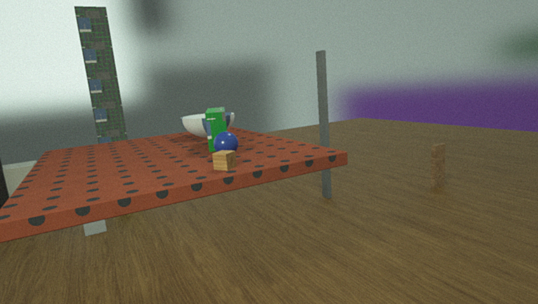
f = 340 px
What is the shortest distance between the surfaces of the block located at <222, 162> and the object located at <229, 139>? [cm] 6.6 centimetres
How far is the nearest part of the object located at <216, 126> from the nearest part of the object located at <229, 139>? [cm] 4.0 centimetres
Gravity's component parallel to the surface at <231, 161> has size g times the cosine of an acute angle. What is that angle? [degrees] 0 degrees
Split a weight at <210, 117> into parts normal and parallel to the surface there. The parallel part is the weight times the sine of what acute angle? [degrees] 90 degrees
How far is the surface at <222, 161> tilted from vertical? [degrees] 0 degrees
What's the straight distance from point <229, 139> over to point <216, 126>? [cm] 9.7 centimetres
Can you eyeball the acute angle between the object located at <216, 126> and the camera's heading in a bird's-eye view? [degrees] 7 degrees
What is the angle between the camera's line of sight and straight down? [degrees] 78 degrees
